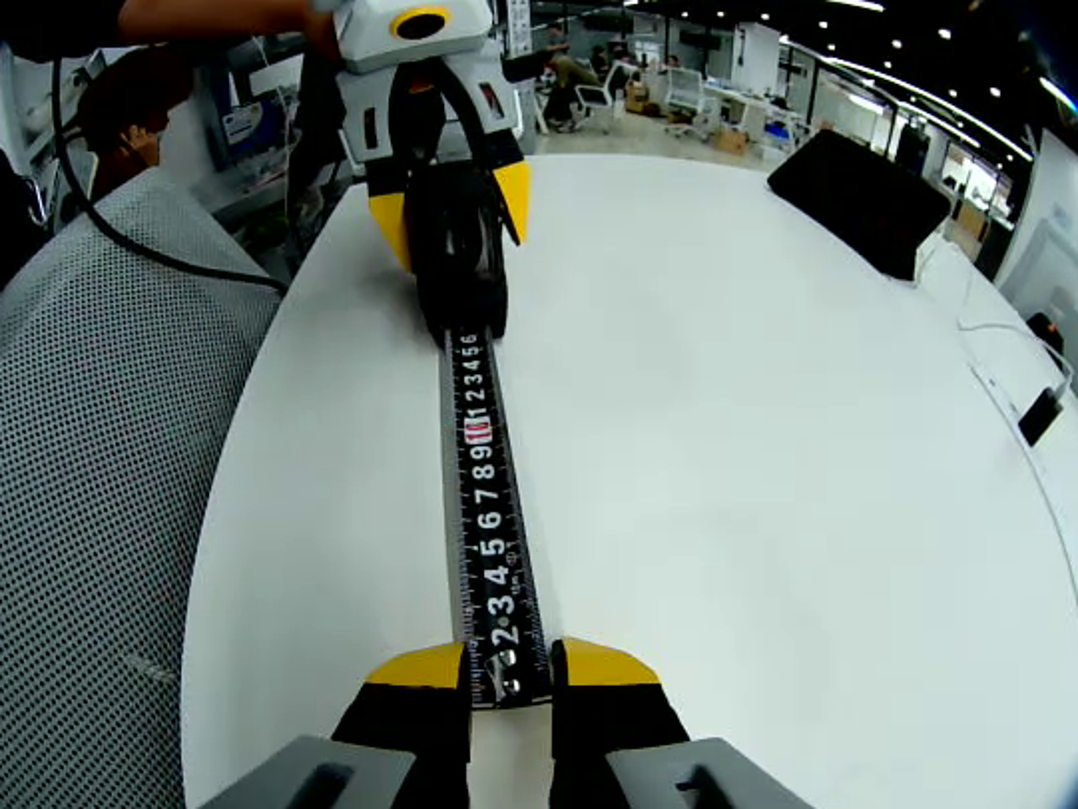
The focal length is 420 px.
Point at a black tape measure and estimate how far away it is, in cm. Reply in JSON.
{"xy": [501, 626], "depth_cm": 11.9}
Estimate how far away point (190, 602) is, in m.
0.134
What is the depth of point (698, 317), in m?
0.227
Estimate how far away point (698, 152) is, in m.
2.586
